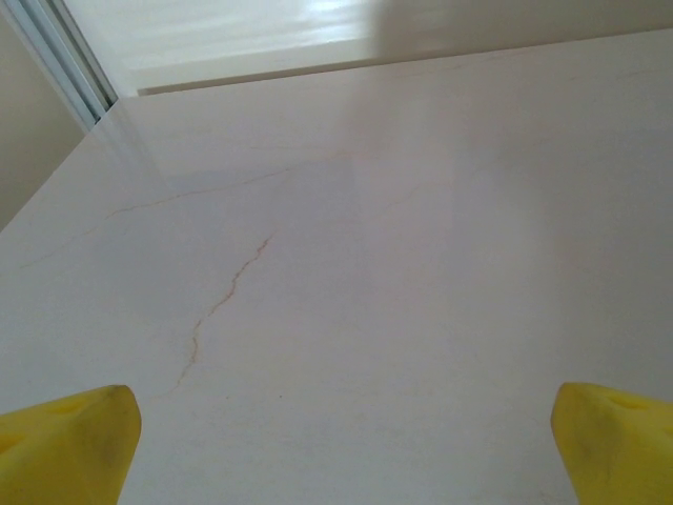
1. checking depth order, point (277, 185) or point (412, 84) nearer the camera?
Point (277, 185)
2. what depth is point (121, 264) at
Roughly is fine. Write numbers in words.
Twenty-six centimetres
3. How far is point (483, 106) from me, looking through this camera? Roughly is fine. Write numbers in words.
Thirty-two centimetres
